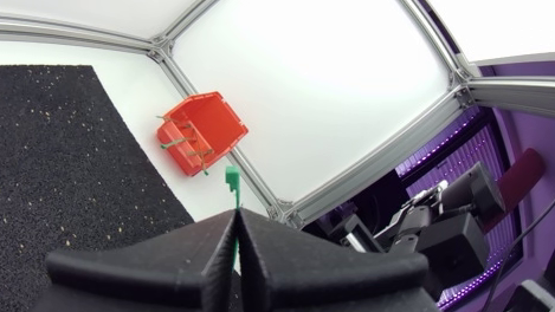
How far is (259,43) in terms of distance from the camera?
30.37 inches

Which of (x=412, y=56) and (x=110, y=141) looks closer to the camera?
(x=110, y=141)

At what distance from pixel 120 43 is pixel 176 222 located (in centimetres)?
50.7

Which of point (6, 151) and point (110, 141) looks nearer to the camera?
point (6, 151)

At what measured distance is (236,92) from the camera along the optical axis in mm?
817

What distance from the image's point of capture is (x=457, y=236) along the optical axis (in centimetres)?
15.1

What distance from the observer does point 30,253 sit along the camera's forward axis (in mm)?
183

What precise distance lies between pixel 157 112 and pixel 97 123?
0.770ft

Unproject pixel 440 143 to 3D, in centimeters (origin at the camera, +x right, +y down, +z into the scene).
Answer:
(175.8, -10.7, 249.0)

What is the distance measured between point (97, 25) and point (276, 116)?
579 millimetres

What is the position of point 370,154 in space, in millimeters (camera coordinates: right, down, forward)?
(288, -3, 791)

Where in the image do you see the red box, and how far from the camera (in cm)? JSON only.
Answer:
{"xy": [202, 128], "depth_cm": 72.8}

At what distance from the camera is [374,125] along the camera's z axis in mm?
790

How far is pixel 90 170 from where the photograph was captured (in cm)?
33.1

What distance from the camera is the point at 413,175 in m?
2.436

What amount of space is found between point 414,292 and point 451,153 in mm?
2867

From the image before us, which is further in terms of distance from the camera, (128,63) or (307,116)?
(307,116)

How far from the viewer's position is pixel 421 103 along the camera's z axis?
2.474 ft
